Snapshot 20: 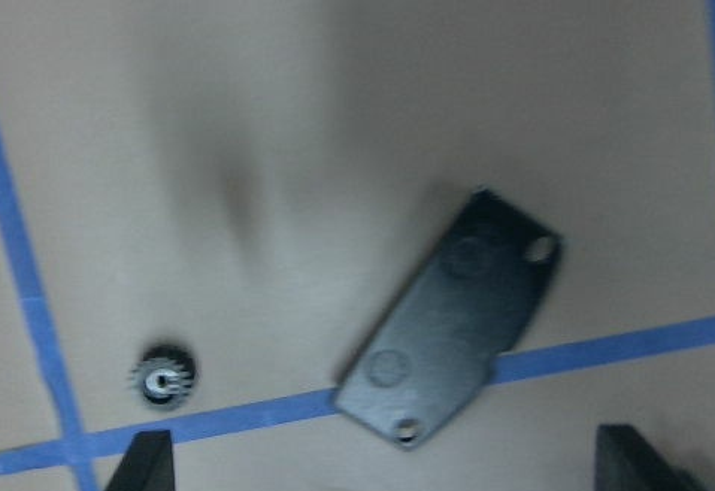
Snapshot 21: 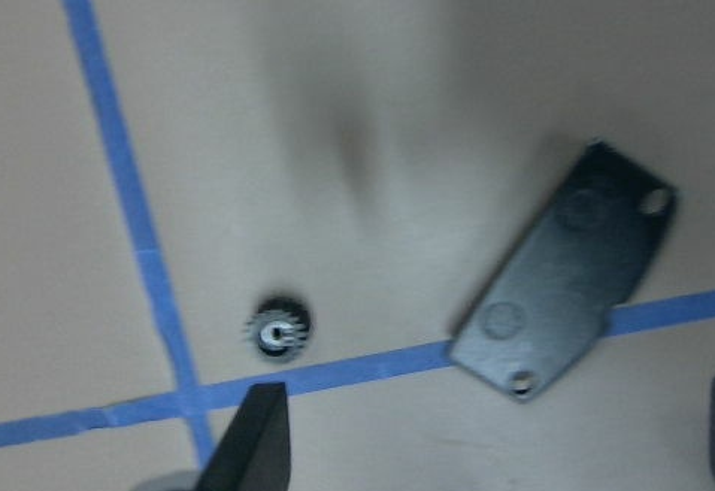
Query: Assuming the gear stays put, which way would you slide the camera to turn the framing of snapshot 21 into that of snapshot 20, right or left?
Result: right
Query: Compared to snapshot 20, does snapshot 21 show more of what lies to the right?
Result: no
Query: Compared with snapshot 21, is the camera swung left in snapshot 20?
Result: no
